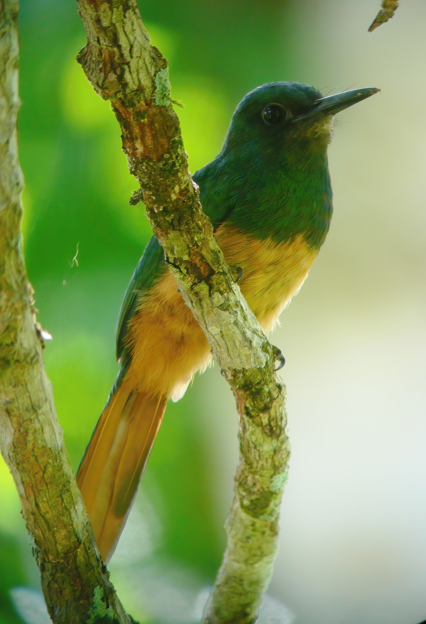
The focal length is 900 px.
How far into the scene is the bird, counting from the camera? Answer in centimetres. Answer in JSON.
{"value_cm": 29.7}

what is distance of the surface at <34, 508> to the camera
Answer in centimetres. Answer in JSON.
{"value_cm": 24.2}

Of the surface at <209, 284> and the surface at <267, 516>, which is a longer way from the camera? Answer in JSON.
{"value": "surface at <267, 516>"}

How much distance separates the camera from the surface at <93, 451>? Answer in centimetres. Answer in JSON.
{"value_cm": 29.6}

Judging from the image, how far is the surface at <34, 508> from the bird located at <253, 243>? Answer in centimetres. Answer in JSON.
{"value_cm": 11.2}

